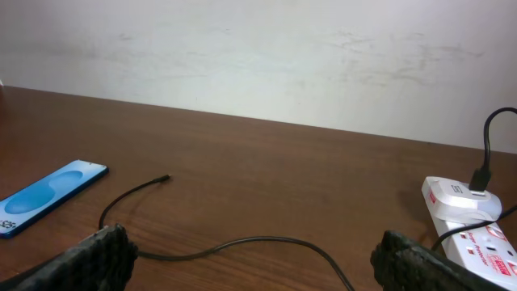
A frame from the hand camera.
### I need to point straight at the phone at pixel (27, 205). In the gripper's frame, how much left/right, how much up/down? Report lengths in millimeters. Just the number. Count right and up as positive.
(-313, -151)

